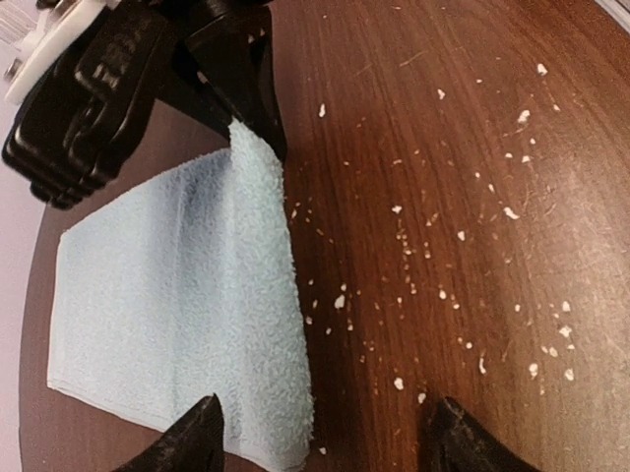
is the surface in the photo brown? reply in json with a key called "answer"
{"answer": "yes"}
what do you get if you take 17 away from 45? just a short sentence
taking 17 away from 45 leaves 28.
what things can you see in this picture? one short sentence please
there's a pale blue cloth, a wooden surface scattered with small light crumbs or flakes, and black gripper parts.
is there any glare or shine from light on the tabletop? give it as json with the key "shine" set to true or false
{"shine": true}
How far is the towel located at <158, 296> from me, looking through this camera (mm)? Roughly is fine.
178
What distance is pixel <269, 422> from the camera at (mm)? Roughly is fine.
114
Order pixel <550, 164> and pixel <166, 304> by distance to the camera: which is closest?
pixel <550, 164>
